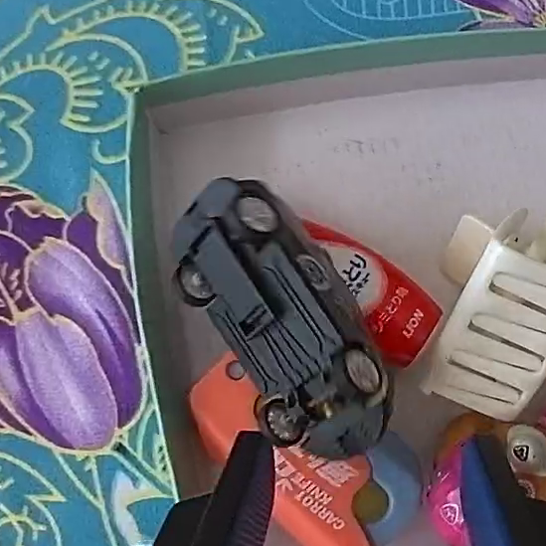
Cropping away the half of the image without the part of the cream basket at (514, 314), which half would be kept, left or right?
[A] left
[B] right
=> [B] right
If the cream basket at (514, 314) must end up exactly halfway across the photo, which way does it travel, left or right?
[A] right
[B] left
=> [B] left
